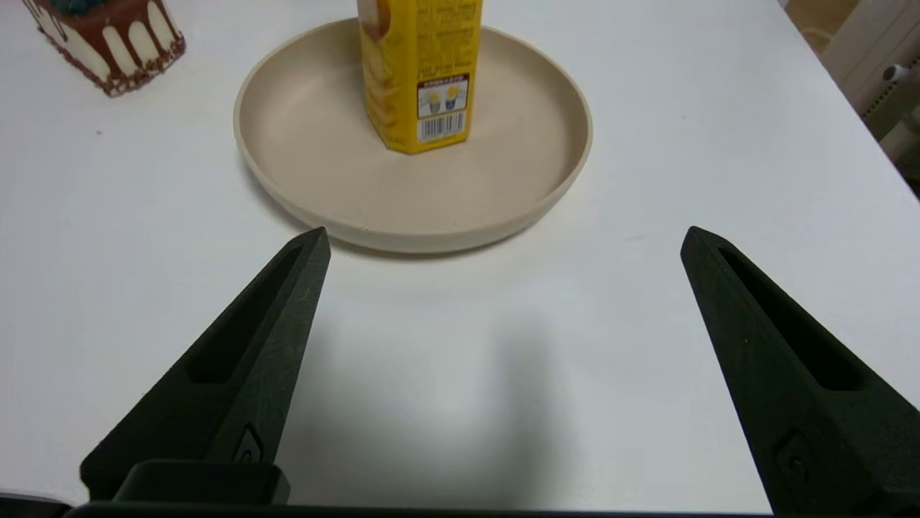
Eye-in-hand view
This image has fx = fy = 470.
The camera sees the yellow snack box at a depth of 24.8 centimetres.
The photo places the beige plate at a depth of 30.8 centimetres.
